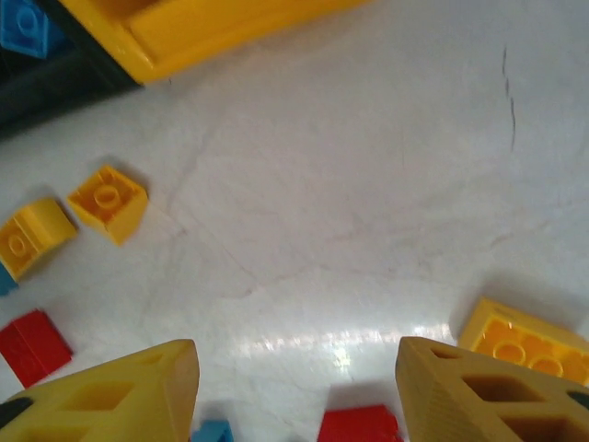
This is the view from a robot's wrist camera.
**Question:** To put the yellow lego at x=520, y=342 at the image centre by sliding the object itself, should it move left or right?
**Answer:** left

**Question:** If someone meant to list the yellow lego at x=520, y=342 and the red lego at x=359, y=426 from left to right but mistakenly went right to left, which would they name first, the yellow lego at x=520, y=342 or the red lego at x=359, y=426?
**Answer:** the yellow lego

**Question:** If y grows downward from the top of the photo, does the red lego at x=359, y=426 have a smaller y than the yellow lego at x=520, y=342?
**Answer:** no

